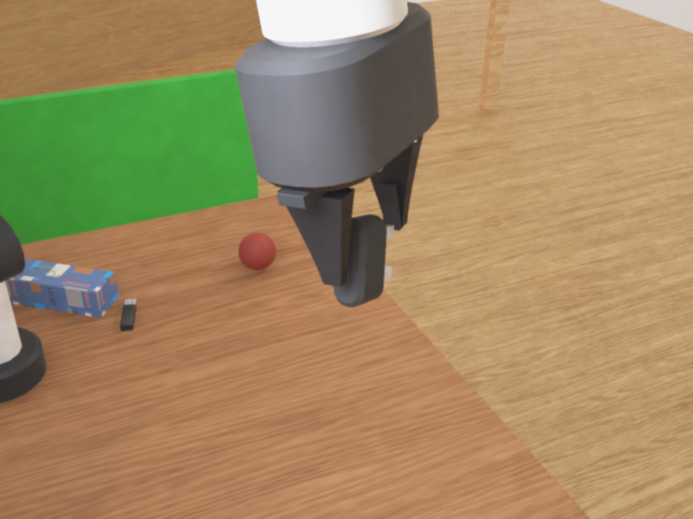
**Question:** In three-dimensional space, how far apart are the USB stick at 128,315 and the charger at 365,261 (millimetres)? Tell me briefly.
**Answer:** Around 560 millimeters, point to point.

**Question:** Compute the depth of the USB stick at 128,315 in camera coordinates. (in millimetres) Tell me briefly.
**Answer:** Roughly 868 millimeters.

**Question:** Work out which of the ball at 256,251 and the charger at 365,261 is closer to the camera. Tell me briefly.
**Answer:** The charger, I think.

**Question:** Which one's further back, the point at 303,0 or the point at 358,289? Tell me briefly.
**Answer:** the point at 358,289

